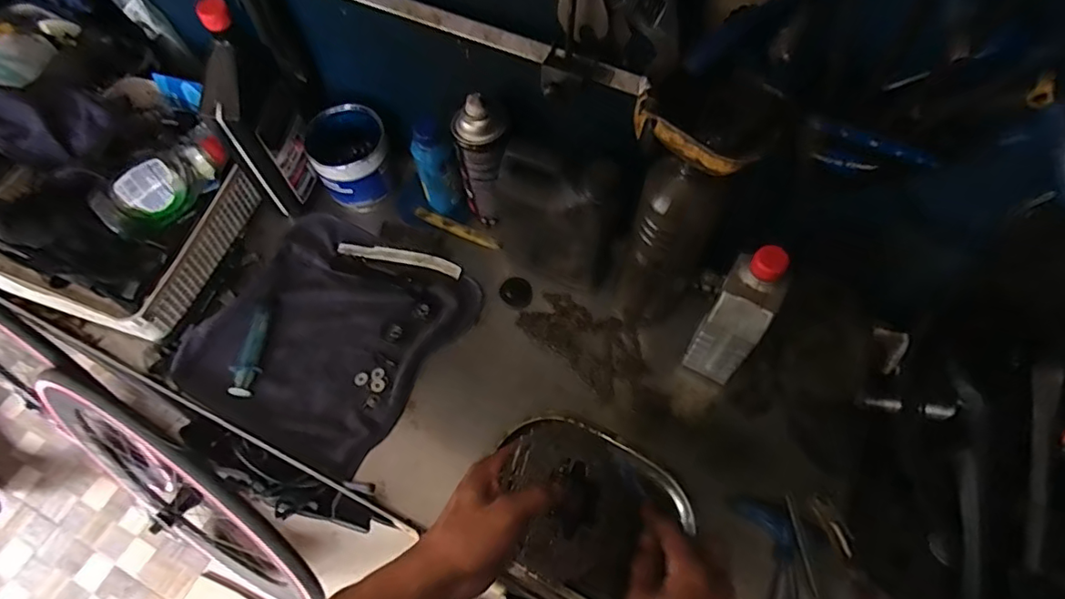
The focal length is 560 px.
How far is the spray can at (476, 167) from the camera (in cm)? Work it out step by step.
Edges: (478, 92), (478, 218)
Physical span: about 14.8 cm
Apparent span = 218 - 92 = 126 px
Depth = focal length * physical span / apparent span = 560 * 14.8 / 126 = 65.8 cm
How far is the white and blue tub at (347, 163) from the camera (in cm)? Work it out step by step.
Edges: (351, 102), (351, 209)
Physical span: about 14.2 cm
Apparent span = 209 - 102 = 107 px
Depth = focal length * physical span / apparent span = 560 * 14.2 / 107 = 74.3 cm
